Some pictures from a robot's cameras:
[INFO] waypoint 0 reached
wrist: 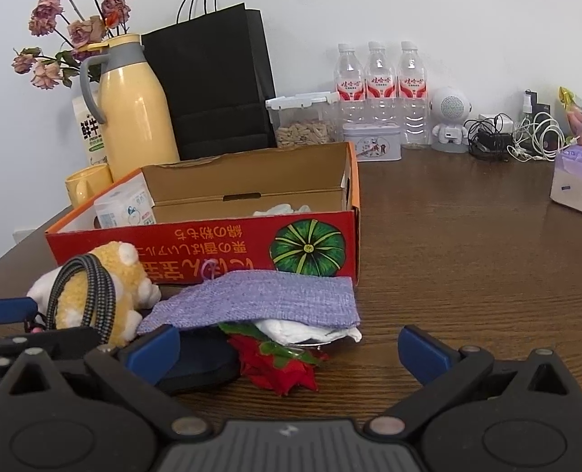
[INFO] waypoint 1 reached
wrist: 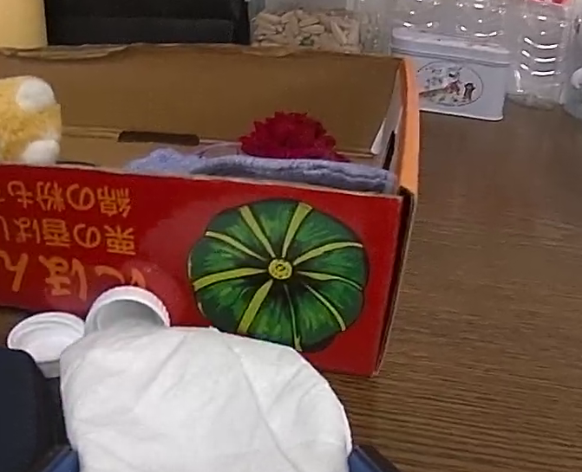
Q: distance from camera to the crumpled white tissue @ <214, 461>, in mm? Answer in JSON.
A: {"answer_mm": 122}
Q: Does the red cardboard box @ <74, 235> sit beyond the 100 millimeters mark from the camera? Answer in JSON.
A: {"answer": true}
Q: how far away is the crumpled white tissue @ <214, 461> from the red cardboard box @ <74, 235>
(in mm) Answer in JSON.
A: {"answer_mm": 121}
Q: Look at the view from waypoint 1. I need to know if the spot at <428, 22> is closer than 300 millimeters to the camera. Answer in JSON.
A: {"answer": false}
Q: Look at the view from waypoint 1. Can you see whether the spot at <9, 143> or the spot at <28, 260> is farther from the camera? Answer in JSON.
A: {"answer": "spot at <9, 143>"}
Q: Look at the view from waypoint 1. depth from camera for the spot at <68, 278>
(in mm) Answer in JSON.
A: {"answer_mm": 227}
